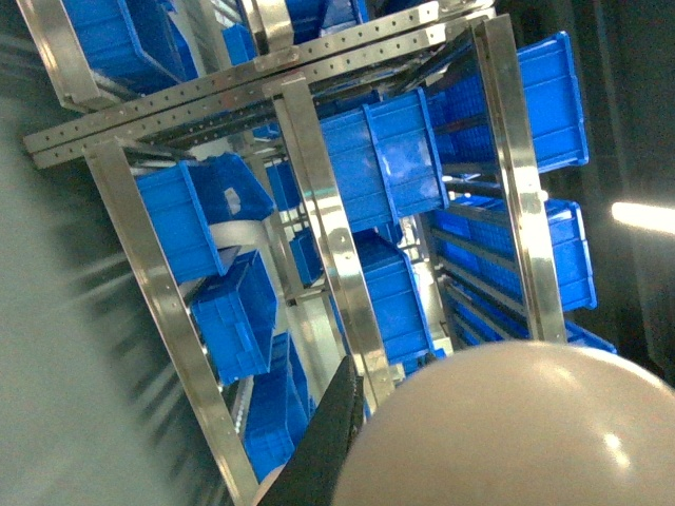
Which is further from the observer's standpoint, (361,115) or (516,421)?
(361,115)

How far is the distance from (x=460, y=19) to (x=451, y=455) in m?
1.386

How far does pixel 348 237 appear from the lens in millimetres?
1215

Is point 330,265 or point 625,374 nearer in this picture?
point 625,374

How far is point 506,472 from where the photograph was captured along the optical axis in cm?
5.8

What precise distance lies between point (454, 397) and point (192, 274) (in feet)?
4.257

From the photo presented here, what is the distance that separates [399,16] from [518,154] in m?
0.494

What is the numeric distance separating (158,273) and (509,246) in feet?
3.798

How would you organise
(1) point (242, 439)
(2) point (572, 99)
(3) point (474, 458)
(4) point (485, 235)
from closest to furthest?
(3) point (474, 458) < (2) point (572, 99) < (1) point (242, 439) < (4) point (485, 235)

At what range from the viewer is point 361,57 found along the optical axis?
123.3cm

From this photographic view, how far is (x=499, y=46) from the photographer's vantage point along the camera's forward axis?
1146 mm

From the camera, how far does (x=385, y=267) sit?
1.308 meters

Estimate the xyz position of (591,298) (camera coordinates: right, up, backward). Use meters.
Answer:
(0.785, -0.110, -1.374)

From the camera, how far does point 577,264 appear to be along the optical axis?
136.9 cm

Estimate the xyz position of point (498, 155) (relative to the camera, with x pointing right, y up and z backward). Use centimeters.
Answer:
(43.4, 31.9, -123.4)

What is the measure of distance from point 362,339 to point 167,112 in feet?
2.957

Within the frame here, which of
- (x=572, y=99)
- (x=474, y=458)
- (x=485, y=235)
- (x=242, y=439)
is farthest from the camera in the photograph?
(x=485, y=235)

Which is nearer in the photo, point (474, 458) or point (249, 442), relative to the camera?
point (474, 458)

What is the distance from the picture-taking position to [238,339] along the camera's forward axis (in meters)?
1.392

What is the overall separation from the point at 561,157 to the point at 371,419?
1.342 m

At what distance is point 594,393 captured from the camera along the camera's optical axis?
0.207ft

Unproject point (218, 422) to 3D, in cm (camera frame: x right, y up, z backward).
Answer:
(-40.7, -49.4, -132.6)

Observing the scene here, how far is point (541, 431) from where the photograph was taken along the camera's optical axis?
2.37 inches
